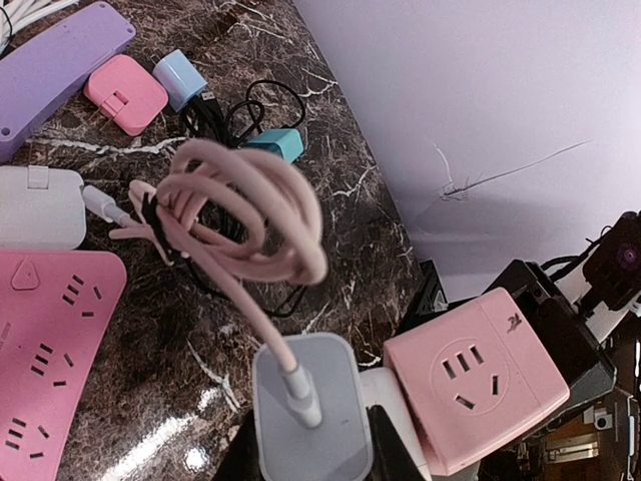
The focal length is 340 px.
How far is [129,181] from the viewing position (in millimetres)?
232

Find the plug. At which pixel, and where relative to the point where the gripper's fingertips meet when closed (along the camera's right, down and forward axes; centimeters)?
[305, 402], offset (-0.4, -1.7, -1.8)

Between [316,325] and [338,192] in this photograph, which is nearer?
[316,325]

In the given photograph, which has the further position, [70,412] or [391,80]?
[391,80]

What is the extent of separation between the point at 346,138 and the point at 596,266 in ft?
1.497

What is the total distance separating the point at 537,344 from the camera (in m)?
0.112

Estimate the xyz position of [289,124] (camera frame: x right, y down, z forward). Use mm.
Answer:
(-28, -152, 428)

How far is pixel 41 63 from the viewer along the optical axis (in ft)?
0.516

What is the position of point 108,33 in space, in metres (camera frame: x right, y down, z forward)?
(-0.161, -0.165, 0.204)

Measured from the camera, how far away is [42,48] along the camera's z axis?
15.8 cm

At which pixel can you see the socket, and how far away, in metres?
(481, 376), 0.112 metres

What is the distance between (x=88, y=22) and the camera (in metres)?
0.190

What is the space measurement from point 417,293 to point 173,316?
470 millimetres

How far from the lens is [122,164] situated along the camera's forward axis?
0.230m

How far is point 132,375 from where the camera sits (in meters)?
0.194

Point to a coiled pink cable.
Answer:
[240, 214]

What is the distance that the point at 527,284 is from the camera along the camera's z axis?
17.8 cm

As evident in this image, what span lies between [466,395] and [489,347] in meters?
0.021

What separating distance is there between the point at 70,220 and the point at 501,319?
0.770 feet

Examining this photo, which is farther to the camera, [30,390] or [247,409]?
[247,409]
